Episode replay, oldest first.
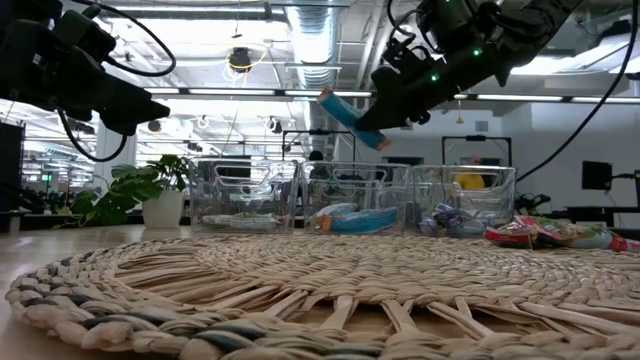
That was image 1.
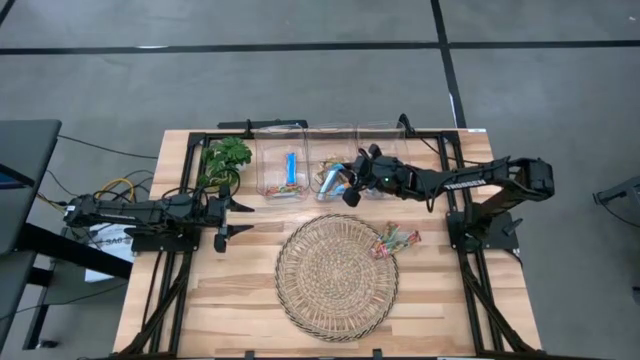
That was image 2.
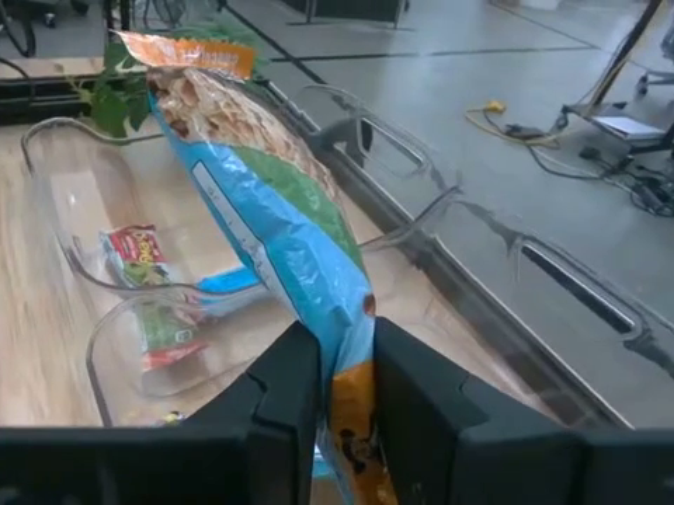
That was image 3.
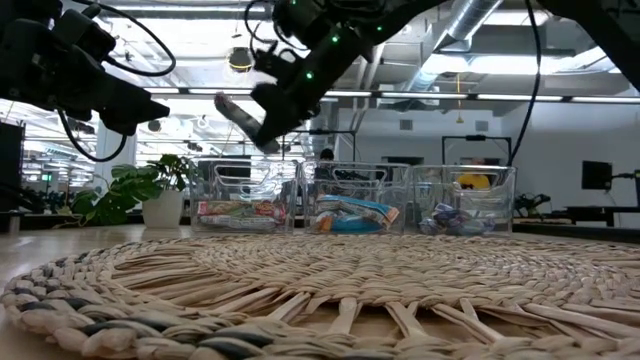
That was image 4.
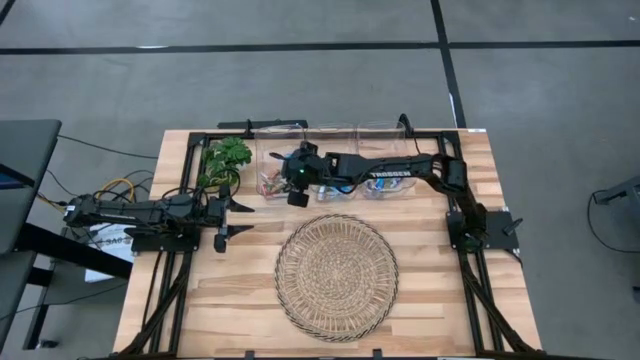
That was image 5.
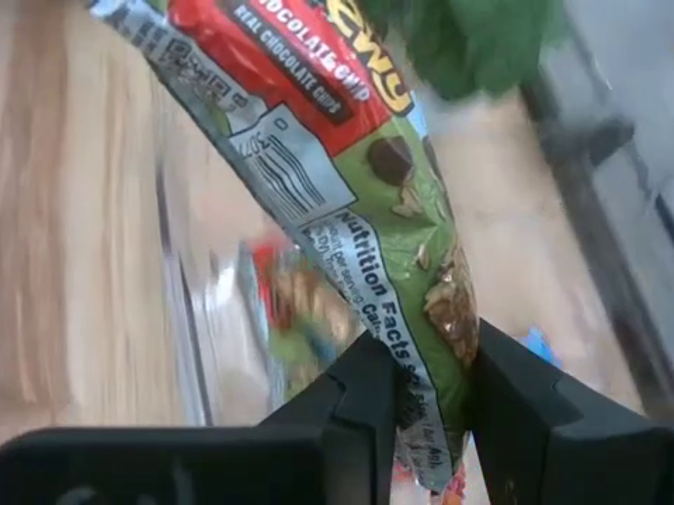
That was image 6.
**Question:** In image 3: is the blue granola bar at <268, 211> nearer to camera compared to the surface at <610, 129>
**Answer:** Yes

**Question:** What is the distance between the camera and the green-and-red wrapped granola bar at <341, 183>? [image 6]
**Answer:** Approximately 71 mm

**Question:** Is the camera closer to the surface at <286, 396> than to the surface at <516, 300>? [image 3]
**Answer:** Yes

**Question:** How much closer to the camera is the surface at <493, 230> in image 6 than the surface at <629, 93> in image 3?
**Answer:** 3141 mm

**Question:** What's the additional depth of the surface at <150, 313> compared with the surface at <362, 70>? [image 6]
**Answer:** Approximately 173 mm

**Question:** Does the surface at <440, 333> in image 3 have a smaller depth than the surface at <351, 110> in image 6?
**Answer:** No

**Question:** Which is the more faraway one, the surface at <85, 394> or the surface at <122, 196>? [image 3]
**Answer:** The surface at <122, 196>

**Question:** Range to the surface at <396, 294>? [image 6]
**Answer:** Approximately 77 mm

